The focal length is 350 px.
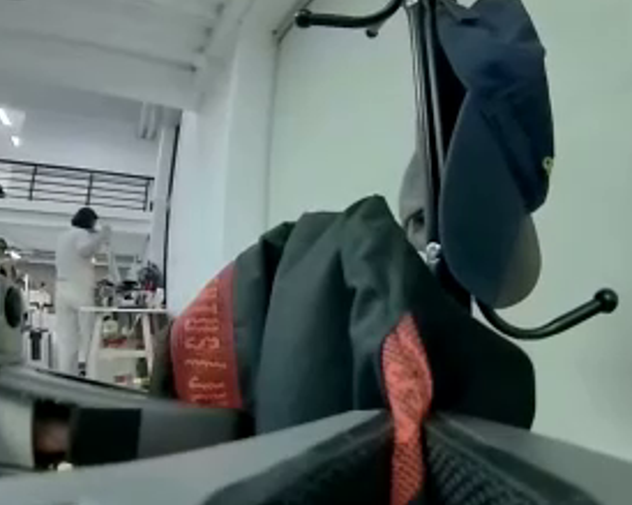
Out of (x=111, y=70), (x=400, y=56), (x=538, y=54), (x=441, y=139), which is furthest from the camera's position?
(x=111, y=70)

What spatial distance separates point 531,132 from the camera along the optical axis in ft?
0.597

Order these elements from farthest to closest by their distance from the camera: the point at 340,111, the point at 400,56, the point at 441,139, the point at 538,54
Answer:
the point at 340,111 > the point at 400,56 > the point at 441,139 > the point at 538,54

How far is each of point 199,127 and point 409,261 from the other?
9.578ft

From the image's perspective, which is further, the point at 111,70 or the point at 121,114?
the point at 121,114

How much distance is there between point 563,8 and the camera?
1.541 feet

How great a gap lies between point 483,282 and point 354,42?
1253 millimetres

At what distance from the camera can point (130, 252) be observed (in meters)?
6.192

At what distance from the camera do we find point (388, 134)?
94.8cm

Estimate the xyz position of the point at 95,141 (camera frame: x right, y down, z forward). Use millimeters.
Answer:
(-3910, -1841, 5769)

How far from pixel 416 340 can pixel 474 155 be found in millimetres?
134

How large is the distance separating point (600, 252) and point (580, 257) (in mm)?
37

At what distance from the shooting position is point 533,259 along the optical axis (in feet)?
0.983

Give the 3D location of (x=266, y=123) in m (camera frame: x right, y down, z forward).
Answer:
(-0.280, -0.677, 1.822)

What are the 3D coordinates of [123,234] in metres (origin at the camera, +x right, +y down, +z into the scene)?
(-3.467, -0.303, 6.203)

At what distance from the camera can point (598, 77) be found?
0.423 m

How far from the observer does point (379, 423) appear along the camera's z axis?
100 millimetres

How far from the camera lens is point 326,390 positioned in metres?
0.124

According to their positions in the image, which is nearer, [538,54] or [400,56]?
[538,54]

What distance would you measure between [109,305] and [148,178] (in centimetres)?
408.4

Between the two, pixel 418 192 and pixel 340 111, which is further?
pixel 340 111

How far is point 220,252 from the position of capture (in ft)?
5.549

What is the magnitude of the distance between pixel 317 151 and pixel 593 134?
3.363ft
